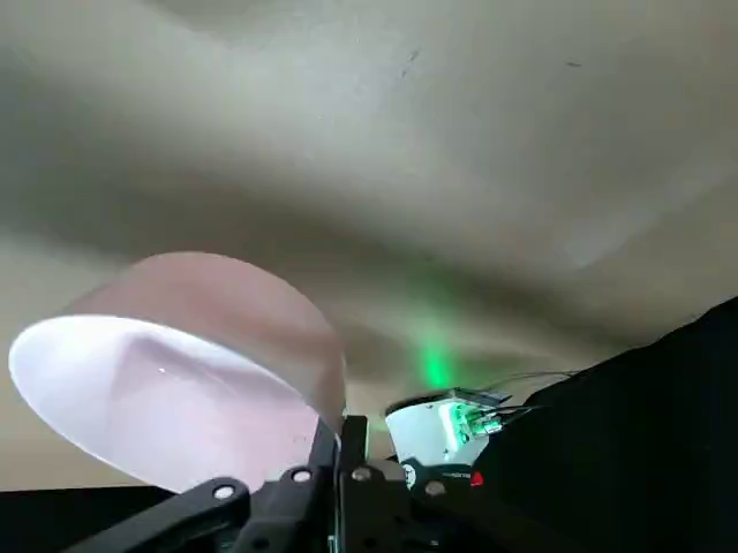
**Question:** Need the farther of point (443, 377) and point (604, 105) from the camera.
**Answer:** point (443, 377)

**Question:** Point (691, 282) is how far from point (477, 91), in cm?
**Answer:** about 44.7 cm

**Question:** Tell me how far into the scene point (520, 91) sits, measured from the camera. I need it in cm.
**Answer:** about 29.0 cm

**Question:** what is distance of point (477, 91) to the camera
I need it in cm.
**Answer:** about 28.6 cm

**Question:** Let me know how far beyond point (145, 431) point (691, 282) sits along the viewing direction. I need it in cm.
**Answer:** about 36.3 cm

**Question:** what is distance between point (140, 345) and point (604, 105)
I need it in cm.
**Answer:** about 32.4 cm

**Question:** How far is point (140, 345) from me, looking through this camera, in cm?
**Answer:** about 19.4 cm

